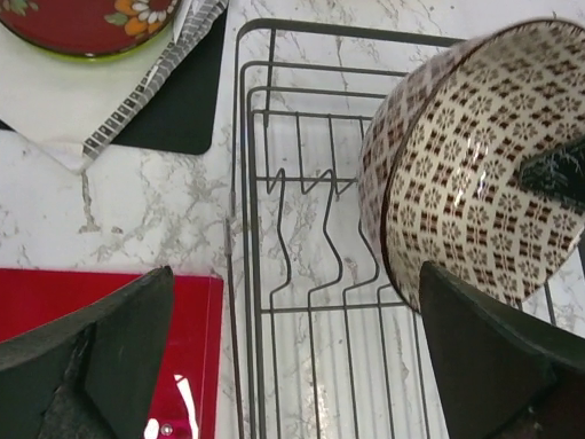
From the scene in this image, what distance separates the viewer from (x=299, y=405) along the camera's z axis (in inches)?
14.04

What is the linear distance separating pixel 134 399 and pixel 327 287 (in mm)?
281

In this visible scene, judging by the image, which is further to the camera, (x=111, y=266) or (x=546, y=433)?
(x=111, y=266)

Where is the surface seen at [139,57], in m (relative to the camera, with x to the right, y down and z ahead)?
(-0.132, -0.139, 0.388)

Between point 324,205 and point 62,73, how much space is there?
9.78 inches

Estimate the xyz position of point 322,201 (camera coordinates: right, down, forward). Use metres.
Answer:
(0.027, -0.017, 0.407)

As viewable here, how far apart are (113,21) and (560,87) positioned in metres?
0.352

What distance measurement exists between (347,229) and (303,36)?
20.1 centimetres

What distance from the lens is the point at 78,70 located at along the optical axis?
38.0 cm

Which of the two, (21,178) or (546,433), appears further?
(21,178)

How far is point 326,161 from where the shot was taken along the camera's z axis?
0.418 metres

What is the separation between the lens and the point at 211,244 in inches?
14.76

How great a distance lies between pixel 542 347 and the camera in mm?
79

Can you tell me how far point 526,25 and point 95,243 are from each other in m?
0.323

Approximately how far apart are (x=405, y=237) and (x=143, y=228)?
0.243 m

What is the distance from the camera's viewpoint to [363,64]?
45.6 centimetres

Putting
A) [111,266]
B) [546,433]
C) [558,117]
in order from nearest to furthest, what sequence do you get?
[546,433] → [558,117] → [111,266]

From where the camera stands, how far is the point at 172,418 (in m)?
0.329

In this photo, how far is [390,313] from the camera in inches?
15.47

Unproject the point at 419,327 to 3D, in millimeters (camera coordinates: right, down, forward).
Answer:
(113, 96, 396)

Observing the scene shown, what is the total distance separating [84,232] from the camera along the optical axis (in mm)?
356

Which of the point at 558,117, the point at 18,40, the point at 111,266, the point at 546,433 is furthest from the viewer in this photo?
the point at 18,40

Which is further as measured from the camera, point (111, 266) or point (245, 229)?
point (245, 229)
